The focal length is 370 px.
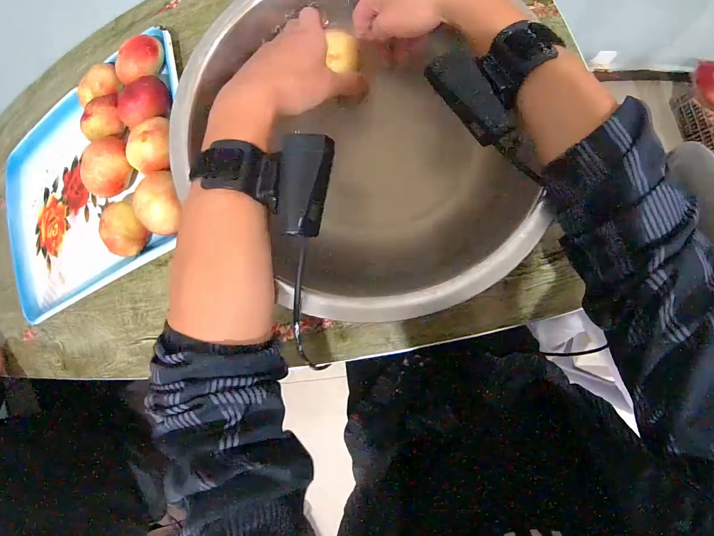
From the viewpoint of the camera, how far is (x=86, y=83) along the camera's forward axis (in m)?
0.355

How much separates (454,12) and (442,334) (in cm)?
29.4

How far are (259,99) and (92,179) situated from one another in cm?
26.4

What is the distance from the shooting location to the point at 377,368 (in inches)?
19.13

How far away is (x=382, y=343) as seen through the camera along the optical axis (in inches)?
14.35

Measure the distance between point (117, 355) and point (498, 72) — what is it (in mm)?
529

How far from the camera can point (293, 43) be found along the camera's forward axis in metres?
0.269

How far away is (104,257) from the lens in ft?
1.337

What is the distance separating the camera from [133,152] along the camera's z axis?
0.339 meters

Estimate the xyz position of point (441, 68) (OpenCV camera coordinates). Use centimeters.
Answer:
(6.1, -14.3, 23.1)

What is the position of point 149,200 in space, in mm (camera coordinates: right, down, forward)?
(-215, -68, 330)

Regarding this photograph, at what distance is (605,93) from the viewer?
178 millimetres

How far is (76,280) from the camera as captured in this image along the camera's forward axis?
418 mm

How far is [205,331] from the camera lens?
8.58 inches

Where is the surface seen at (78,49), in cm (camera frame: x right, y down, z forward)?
(-51.6, -39.6, 43.1)
